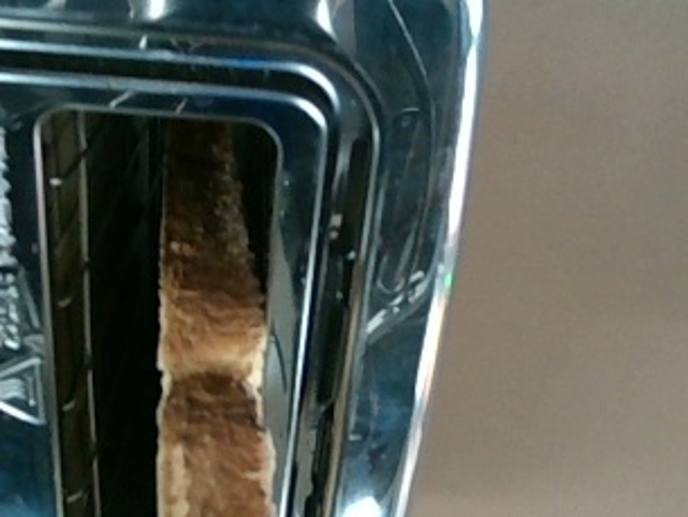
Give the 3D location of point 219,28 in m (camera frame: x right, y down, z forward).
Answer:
(-0.017, -0.032, 0.120)

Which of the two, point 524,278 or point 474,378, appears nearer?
point 524,278

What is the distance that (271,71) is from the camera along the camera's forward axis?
0.125 metres

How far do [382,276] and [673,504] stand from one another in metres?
0.341

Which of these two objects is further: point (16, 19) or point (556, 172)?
point (556, 172)

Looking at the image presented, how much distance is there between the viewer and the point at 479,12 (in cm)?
12.5

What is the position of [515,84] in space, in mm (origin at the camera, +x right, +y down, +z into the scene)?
(62, -63, 320)

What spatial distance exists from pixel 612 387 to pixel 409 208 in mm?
280

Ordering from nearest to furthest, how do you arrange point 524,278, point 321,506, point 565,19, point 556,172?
1. point 321,506
2. point 565,19
3. point 556,172
4. point 524,278

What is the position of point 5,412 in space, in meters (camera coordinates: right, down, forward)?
(-0.061, 0.028, 0.154)

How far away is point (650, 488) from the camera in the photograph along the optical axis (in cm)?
42.3

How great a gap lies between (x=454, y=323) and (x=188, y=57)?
0.861 ft

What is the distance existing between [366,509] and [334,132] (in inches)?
3.20

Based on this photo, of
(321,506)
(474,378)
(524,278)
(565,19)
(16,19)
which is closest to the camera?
(16,19)

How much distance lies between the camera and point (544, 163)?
33.6cm

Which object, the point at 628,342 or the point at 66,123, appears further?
the point at 628,342

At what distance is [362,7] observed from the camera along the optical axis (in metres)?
0.121

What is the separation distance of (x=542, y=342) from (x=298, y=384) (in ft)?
0.786

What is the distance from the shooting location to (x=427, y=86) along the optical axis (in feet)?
0.424

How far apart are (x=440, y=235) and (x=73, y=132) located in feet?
0.204

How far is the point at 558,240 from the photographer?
1.156 ft

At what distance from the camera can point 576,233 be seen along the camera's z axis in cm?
35.1

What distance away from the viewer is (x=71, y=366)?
0.517 ft
